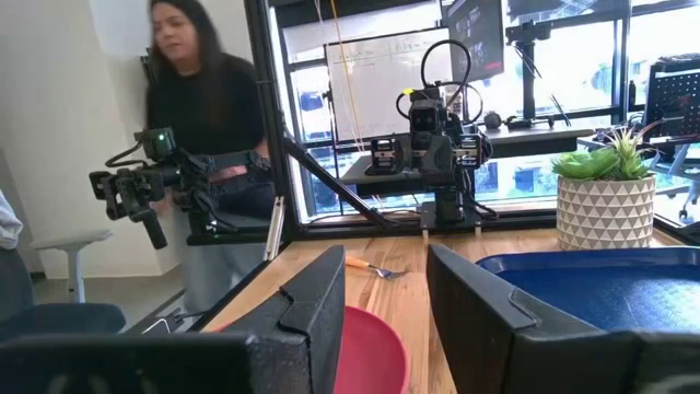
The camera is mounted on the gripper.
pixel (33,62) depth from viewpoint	2.6 m
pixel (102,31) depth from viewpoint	2.5 m
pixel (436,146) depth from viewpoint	0.6 m
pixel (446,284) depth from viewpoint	0.1 m
